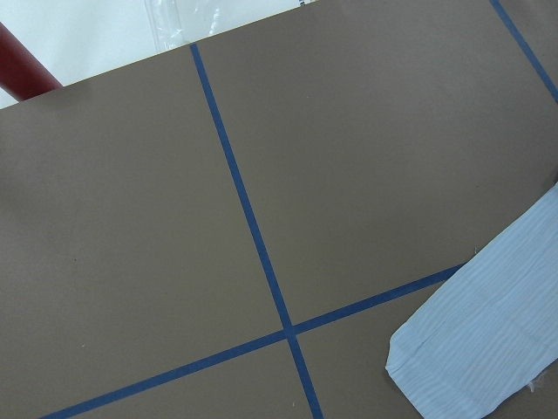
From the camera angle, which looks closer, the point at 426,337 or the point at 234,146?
the point at 426,337

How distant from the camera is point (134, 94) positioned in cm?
53.7

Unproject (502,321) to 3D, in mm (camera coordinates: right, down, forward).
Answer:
(233, 115, 423)

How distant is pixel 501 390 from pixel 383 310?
137mm

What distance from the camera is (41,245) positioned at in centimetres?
48.5

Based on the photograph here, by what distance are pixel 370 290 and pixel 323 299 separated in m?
0.052

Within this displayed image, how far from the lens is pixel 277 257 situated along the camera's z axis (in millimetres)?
461

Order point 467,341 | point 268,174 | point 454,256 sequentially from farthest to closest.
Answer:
point 268,174 > point 454,256 > point 467,341

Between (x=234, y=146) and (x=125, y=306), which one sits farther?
(x=234, y=146)

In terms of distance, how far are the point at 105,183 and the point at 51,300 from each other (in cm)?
15.0

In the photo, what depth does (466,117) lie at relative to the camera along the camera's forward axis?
0.494m

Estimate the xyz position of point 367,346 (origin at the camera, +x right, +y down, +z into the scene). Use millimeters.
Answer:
(93, 142, 428)

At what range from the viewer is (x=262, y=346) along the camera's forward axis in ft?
1.427

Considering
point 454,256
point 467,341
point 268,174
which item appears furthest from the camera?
point 268,174

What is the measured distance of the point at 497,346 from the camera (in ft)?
1.365

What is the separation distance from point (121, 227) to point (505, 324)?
0.440 metres

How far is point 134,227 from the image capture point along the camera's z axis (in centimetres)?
48.4

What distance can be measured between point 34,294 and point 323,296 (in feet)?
1.094

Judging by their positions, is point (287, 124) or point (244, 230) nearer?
point (244, 230)

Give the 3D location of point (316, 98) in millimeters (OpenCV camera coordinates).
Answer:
(47, -145, 516)

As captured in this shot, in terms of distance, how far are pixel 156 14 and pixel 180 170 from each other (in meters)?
0.348

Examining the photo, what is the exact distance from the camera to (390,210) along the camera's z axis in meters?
0.468

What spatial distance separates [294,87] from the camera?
0.523 meters
